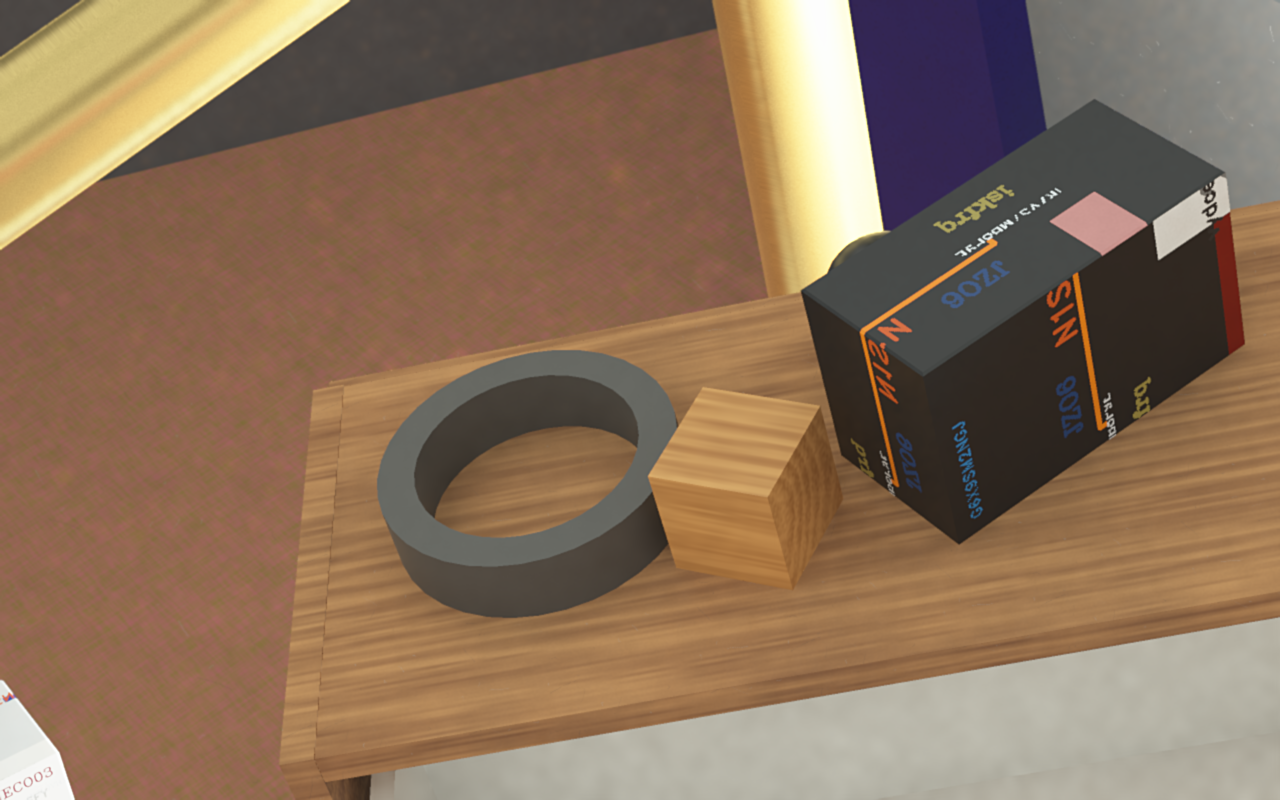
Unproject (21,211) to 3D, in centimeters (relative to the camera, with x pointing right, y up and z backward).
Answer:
(-24.1, 7.3, -110.8)

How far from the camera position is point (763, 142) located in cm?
130.3

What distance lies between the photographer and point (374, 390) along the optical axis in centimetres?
101.3

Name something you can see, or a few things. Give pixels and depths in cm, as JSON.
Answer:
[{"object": "box", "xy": [1027, 317], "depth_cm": 86.0}]

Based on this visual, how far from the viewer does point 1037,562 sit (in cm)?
87.9

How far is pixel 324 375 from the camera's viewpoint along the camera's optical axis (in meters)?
3.240

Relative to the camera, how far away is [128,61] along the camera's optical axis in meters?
1.102

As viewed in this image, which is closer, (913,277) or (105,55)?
(913,277)

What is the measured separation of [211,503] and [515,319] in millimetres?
404

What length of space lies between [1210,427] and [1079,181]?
3.52 inches

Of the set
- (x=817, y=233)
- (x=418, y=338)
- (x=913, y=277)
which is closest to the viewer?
(x=913, y=277)

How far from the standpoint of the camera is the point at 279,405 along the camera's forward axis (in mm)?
3218

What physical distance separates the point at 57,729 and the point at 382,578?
2057 mm

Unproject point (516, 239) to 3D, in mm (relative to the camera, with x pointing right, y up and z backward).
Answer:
(-145, 188, -3346)

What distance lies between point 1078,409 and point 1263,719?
0.142 m

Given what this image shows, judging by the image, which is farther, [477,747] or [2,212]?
[2,212]

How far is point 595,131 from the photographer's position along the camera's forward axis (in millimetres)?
3469

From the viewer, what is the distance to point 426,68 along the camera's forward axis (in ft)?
11.709
